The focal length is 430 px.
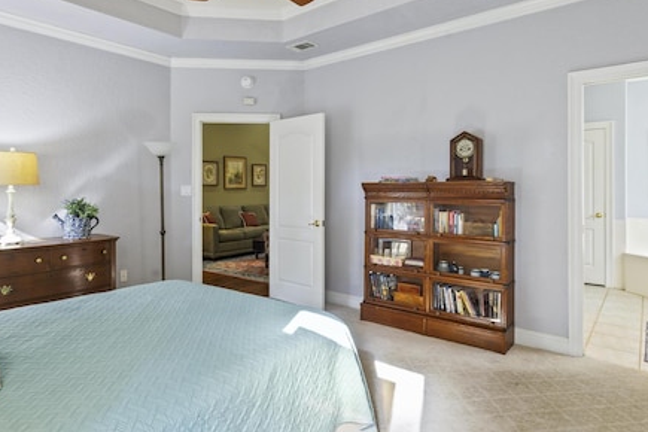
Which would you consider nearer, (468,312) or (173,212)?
(468,312)

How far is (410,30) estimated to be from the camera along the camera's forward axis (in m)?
3.90

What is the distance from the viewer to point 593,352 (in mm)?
3423

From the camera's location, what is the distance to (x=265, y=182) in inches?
370

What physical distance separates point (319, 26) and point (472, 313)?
2850 mm

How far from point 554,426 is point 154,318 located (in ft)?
7.05

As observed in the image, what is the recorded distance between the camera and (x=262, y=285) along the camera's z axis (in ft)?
18.3

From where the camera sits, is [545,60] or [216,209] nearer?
[545,60]

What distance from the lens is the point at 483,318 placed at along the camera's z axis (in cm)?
353

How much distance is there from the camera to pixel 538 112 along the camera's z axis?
11.1ft

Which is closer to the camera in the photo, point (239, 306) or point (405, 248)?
point (239, 306)

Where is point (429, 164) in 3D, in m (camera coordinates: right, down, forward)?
(0.99, -0.49, 4.02)

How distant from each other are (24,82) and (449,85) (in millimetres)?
3701

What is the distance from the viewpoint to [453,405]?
2621 mm

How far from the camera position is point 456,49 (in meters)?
3.75

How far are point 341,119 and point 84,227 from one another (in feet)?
8.83

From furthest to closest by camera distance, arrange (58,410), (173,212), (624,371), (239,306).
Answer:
(173,212), (624,371), (239,306), (58,410)

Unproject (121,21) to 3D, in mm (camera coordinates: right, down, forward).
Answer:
(-1745, -1680, 3559)

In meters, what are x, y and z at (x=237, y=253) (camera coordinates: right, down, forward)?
(-1.54, 0.65, 7.76)

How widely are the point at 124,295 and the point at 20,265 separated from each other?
4.42 ft

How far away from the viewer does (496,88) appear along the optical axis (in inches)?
141

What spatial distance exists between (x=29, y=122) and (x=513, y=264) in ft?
13.9

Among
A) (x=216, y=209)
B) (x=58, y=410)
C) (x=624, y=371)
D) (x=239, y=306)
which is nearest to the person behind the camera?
(x=58, y=410)
